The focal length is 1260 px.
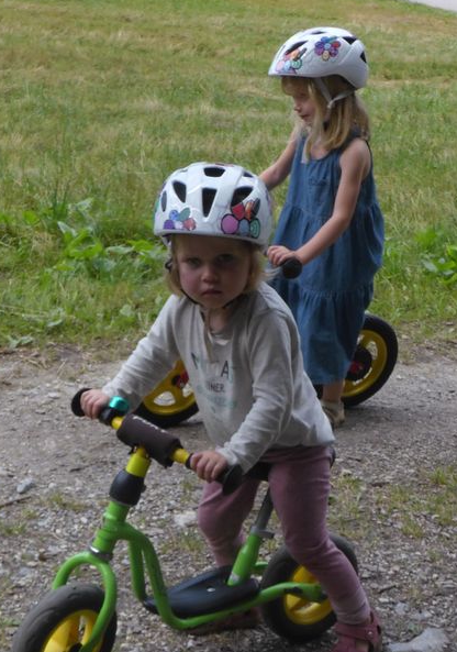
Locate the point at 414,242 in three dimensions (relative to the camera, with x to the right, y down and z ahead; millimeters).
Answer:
(1189, -533, 8089)

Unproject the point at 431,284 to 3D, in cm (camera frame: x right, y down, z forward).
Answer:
(119, -25, 745)

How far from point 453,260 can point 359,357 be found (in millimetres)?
2292

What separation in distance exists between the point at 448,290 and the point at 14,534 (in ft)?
12.4

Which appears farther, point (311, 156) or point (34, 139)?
point (34, 139)

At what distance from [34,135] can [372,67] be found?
24.5 feet

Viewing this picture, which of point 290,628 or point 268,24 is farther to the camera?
point 268,24

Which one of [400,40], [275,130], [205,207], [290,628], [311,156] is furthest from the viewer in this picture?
[400,40]

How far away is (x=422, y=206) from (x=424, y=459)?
402 cm

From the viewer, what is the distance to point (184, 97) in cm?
1381

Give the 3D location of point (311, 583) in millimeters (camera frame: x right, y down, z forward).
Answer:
(250, 774, 3780)

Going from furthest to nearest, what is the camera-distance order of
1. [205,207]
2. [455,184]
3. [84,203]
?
[455,184] > [84,203] > [205,207]

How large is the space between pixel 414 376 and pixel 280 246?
5.95 ft

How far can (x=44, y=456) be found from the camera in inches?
196

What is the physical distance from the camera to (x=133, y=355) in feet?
11.3

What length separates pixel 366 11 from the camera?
25437 millimetres

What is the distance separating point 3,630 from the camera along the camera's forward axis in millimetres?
3742

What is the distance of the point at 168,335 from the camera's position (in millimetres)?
3422

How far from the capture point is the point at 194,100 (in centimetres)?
1363

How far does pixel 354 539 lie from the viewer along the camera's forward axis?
177 inches

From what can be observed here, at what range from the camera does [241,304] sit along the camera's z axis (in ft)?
10.9

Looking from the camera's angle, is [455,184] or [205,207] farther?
[455,184]

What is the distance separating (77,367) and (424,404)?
5.36 feet
